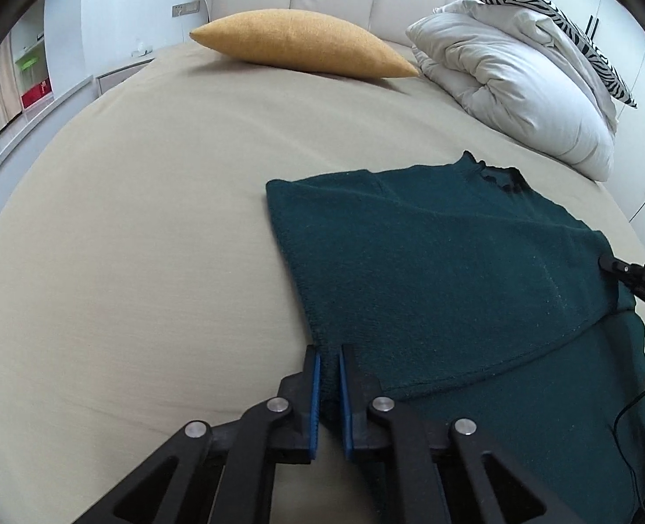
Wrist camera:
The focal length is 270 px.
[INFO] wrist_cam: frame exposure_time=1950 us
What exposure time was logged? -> 1950 us
Quick one: depth of the bed near (127, 241) (cm)? -> Around 14.3 cm
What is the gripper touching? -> It is touching the edge of a dark green garment.
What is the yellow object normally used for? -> Resting your head or back
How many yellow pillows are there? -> There is one yellow pillow.
Let me know whether the dark green knit sweater near (449, 258) is farther from the camera than 9.1 cm. Yes or no? -> Yes
How far do you reckon the bed near (127, 241) is from the dark green knit sweater near (449, 258) (cm)? -> Around 21.3 cm
